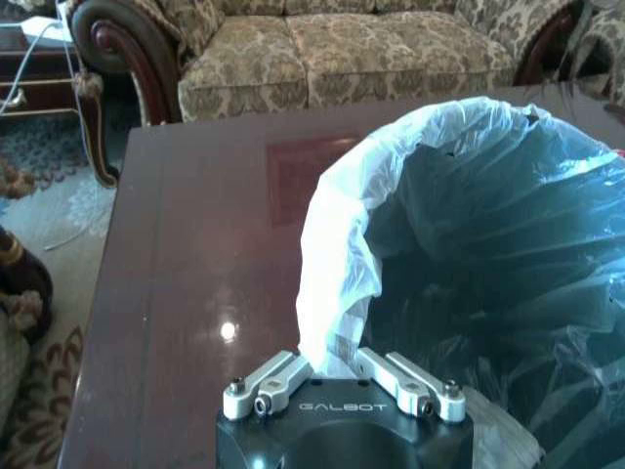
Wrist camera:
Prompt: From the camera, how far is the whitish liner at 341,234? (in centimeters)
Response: About 19.2 centimeters.

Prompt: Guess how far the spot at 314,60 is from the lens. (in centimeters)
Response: About 136.7 centimeters.

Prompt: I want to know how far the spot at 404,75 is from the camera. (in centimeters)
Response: About 140.7 centimeters.

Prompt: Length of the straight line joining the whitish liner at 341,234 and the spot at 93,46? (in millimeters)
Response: About 1340 millimeters.

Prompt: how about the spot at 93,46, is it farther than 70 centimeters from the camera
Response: Yes.

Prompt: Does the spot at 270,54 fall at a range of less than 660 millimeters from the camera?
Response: No.

